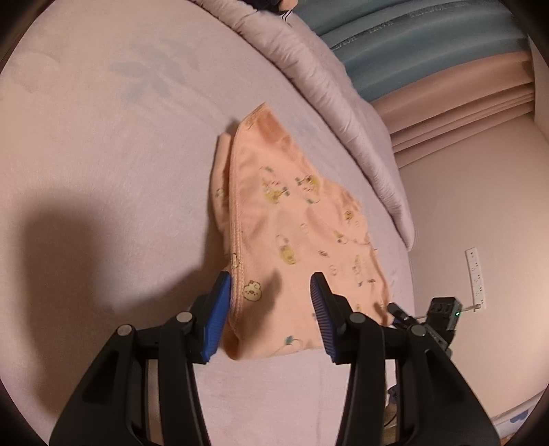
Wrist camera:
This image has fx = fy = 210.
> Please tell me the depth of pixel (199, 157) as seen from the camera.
~18cm
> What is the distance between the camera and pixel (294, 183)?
~25cm
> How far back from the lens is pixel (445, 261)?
~101cm
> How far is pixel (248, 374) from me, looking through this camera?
~14cm
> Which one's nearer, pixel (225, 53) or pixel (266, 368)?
Pixel (266, 368)
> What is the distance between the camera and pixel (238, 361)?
~14cm
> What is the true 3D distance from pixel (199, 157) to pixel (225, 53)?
~23cm
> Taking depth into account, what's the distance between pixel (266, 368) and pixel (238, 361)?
~3cm
